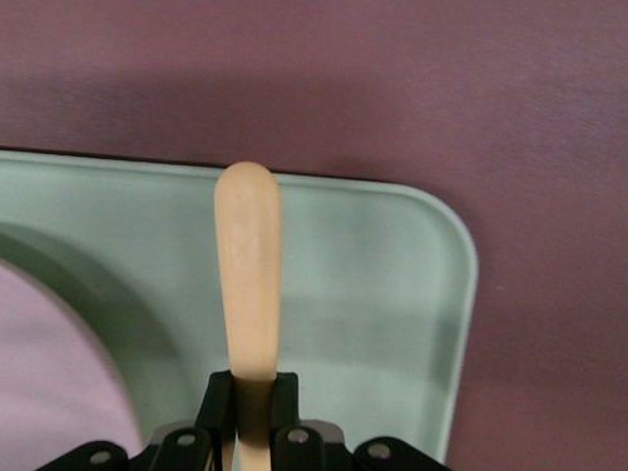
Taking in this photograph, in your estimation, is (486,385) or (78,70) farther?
(486,385)

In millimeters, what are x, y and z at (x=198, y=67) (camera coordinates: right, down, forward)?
(-46, -67, 188)

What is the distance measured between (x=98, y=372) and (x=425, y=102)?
18.4 cm

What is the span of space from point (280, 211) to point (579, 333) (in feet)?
0.501

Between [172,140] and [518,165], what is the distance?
0.452 feet

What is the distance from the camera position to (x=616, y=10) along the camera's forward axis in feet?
0.577

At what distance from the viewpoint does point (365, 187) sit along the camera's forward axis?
0.620 ft

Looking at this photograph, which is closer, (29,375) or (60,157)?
(60,157)

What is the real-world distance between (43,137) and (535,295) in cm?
21.6

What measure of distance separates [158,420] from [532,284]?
0.580 ft

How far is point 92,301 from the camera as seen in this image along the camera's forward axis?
21.3 cm

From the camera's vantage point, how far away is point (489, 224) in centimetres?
19.7

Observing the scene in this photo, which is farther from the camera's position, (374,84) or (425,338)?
(425,338)

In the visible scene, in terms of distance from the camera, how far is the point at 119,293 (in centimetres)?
21.2

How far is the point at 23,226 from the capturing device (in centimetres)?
20.6

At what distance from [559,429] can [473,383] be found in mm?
43

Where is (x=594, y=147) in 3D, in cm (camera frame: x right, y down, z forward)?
(10.6, -3.4, 18.8)

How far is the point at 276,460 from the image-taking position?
110 mm

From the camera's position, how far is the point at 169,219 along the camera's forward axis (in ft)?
0.661

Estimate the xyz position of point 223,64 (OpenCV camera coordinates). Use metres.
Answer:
(-0.036, -0.068, 0.188)

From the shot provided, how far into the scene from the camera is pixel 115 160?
0.195 meters
